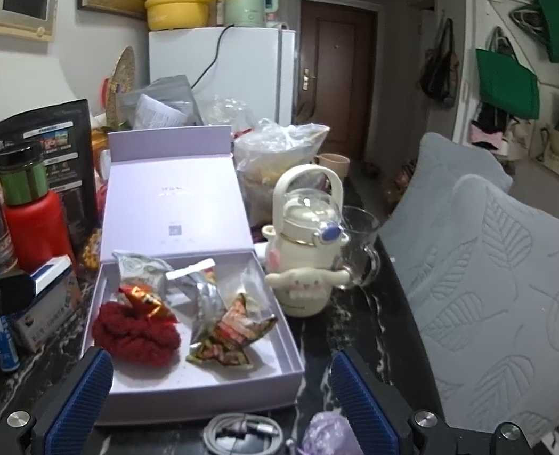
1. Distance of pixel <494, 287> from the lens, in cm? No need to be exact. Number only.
44
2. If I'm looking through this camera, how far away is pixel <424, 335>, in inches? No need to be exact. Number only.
21
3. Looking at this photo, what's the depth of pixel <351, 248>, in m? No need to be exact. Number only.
0.46
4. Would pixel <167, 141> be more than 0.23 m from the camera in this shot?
Yes.
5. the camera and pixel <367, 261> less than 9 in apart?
No.
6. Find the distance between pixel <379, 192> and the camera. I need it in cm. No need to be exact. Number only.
315
